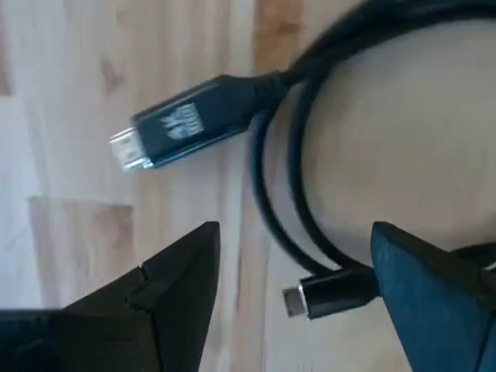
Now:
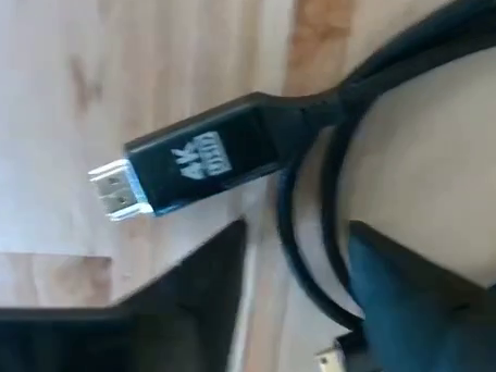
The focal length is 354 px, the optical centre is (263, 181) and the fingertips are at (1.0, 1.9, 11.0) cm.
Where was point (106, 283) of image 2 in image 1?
[129, 225]
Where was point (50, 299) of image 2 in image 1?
[90, 236]
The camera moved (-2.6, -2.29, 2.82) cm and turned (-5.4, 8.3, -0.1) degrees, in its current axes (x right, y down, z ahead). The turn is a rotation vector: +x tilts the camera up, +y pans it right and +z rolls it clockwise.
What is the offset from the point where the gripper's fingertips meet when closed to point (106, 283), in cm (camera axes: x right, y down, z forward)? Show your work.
Match in image 1: (129, 225)
Lens distortion: small
Without the rotation = (129, 225) rotated by (5.4, -8.3, 0.1) degrees = (68, 193)
Disparity in y = 193 − 283 = -90 px
Pixels from centre = 193 − 181 = 12 px
Depth = (focal length × move down − pixels from centre × move ahead) ÷ disparity = (354 × (-2.29) − 12 × 2.82) ÷ (-90) = (-810.66 − 33.84) ÷ (-90) = -844.5 ÷ (-90) = 9.4 cm
Right of the camera = (x − centre x) × depth ÷ focal length = (106 − 263) × 9.4 ÷ 354 = -4.2 cm
Down from the camera = (y − centre y) × depth ÷ focal length = (283 − 181) × 9.4 ÷ 354 = 2.7 cm
Offset = (right, down, depth) − fingertips = (-4.2, 2.7, 9.4) − (1.0, 1.9, 11.0) = (-5.2, 0.8, -1.6) cm
Between the fingers? no
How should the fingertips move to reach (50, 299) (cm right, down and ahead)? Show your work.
Match in image 1: (90, 236)
Lens distortion: small
Without the rotation = (90, 236) rotated by (5.4, -8.3, 0.1) degrees = (23, 205)
Disparity in y = 205 − 299 = -94 px
Pixels from centre = 205 − 181 = 24 px
Depth = (focal length × move down − pixels from centre × move ahead) ÷ disparity = (354 × (-2.29) − 24 × 2.82) ÷ (-94) = (-810.66 − 67.68) ÷ (-94) = -878.34 ÷ (-94) = 9.3 cm
Right of the camera = (x − centre x) × depth ÷ focal length = (50 − 263) × 9.3 ÷ 354 = -5.6 cm
Down from the camera = (y − centre y) × depth ÷ focal length = (299 − 181) × 9.3 ÷ 354 = 3.1 cm
Offset = (right, down, depth) − fingertips = (-5.6, 3.1, 9.3) − (1.0, 1.9, 11.0) = (-6.6, 1.2, -1.7) cm
Between the fingers? no
